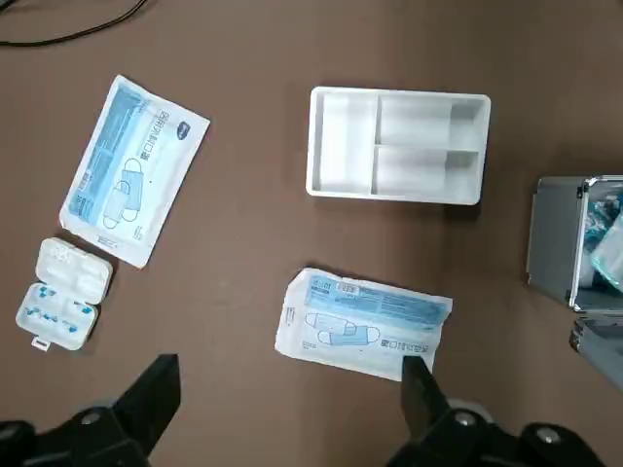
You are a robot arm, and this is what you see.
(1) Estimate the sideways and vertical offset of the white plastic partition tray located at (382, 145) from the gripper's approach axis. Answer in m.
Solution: The alignment correction needed for the white plastic partition tray located at (382, 145) in the gripper's own frame is 0.098 meters right and 0.133 meters up.
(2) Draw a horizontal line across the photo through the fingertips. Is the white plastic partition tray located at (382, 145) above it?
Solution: Yes.
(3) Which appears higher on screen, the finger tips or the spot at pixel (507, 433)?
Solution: In the image, the finger tips appear higher than the spot at pixel (507, 433).
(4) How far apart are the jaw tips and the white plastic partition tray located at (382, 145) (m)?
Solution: Measured at the fingertips, my distance to the white plastic partition tray located at (382, 145) is 0.428 meters.
